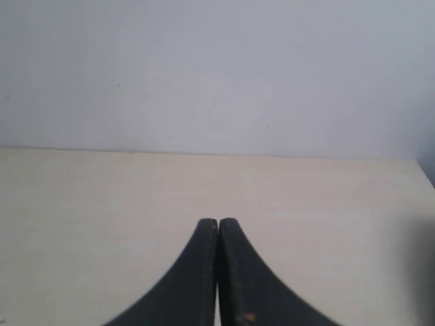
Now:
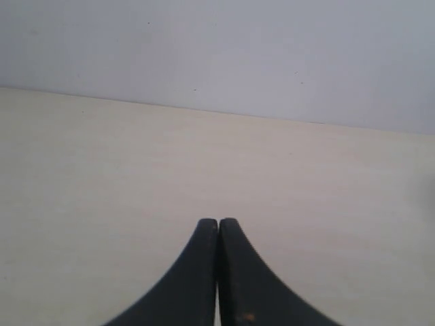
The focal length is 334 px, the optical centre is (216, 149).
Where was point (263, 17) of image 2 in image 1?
[230, 81]
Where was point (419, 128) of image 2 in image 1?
[380, 155]
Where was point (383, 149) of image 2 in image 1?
[347, 186]
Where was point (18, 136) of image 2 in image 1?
[20, 216]
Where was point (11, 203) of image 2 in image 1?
[31, 300]
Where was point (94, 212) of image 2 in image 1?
[102, 301]
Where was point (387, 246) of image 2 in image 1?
[345, 303]
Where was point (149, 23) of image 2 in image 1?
[124, 91]
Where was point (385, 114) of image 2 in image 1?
[349, 147]
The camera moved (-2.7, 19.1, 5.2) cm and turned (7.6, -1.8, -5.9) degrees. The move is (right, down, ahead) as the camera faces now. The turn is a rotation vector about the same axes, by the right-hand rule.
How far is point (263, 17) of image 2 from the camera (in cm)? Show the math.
Same point in image 1: (230, 81)
Lens distortion: small
Without the rotation = (230, 81) rotated by (-7.6, 1.8, 5.9) degrees = (245, 128)
Parallax in y = 128 - 17 = 111 px
Pixels from centre = 128 - 149 = -21 px
Depth = (focal length × move down - pixels from centre × move ahead) / parallax = (334 × 19.1 - (-21) × 5.2) / 111 = (6379.4 - (-109.2)) / 111 = 6488.6 / 111 = 58.5 cm
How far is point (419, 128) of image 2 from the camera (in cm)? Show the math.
Same point in image 1: (380, 155)
Lens distortion: small
Without the rotation = (380, 155) rotated by (-7.6, 1.8, 5.9) degrees = (392, 218)
Parallax in y = 218 - 128 = 90 px
Pixels from centre = 218 - 149 = 69 px
Depth = (focal length × move down - pixels from centre × move ahead) / parallax = (334 × 19.1 - 69 × 5.2) / 90 = (6379.4 - 358.8) / 90 = 6020.6 / 90 = 66.9 cm
